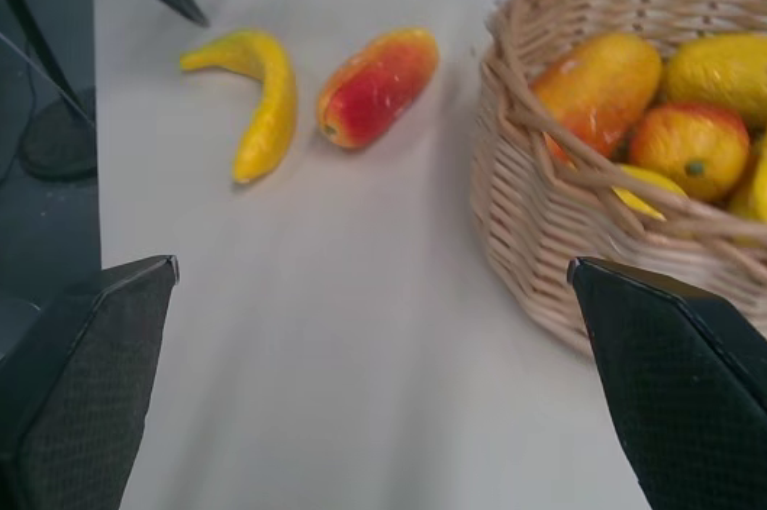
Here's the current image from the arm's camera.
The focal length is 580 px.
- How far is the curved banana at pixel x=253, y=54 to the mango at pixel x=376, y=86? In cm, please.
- 10.2 centimeters
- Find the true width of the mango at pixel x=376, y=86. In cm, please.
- 4.4 centimeters
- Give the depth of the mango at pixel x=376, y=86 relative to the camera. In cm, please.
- 32.3 centimeters
